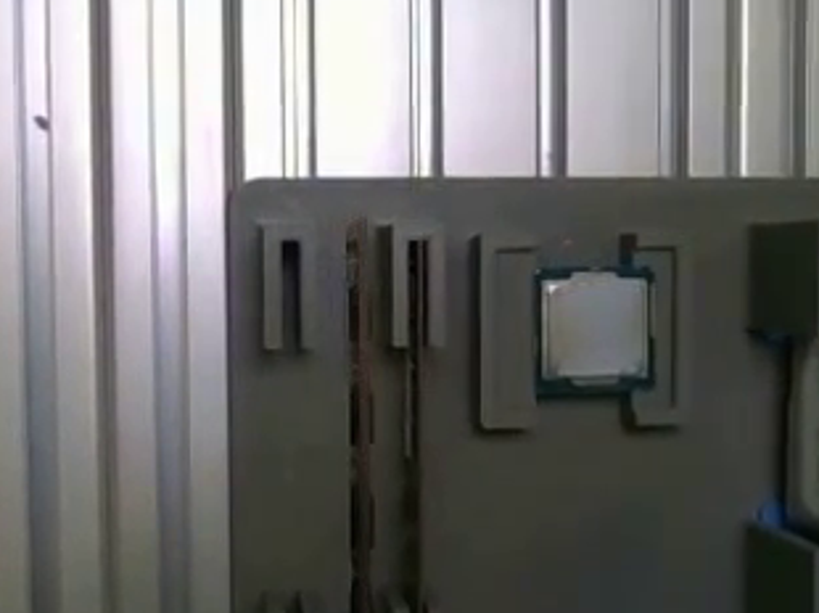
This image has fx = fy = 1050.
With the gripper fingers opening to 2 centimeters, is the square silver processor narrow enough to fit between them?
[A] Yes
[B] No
[B]
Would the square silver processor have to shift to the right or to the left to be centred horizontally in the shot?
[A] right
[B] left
[B]
